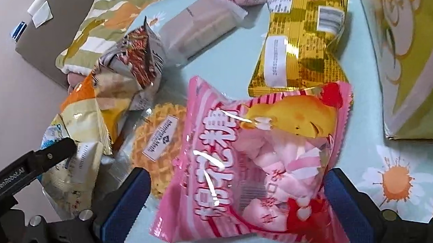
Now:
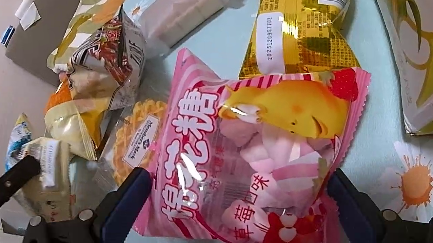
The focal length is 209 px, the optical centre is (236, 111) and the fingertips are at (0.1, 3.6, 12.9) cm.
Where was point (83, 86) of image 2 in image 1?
[108, 86]
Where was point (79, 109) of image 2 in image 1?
[101, 107]
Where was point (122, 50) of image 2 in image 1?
[148, 58]
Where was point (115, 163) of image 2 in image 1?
[134, 156]
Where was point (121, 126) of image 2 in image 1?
[141, 124]
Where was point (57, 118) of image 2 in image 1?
[76, 113]
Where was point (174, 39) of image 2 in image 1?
[192, 51]
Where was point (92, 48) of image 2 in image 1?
[120, 54]
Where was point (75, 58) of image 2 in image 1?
[102, 61]
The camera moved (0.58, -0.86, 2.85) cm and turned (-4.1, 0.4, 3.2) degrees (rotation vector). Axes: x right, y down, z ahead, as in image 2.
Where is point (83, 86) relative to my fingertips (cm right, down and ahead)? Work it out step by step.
Match in image 1: (108, 86)
Lens distortion: too large to triangulate
Depth ≈ 15.3 cm
Right of the camera ≈ -14.0 cm
Down from the camera ≈ -2.3 cm
From the fingertips = (right, down, depth) - fingertips = (-14.0, -2.3, 15.3) - (0.1, 3.6, 12.9) = (-14.1, -5.9, 2.4) cm
Would the fingertips close on that exact spot? no
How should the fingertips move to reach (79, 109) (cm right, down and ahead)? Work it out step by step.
Match in image 1: (101, 107)
Lens distortion: too large to triangulate
Depth ≈ 16.0 cm
Right of the camera ≈ -15.1 cm
Down from the camera ≈ -0.1 cm
From the fingertips = (right, down, depth) - fingertips = (-15.1, -0.1, 16.0) - (0.1, 3.6, 12.9) = (-15.2, -3.7, 3.1) cm
Would the fingertips close on that exact spot? no
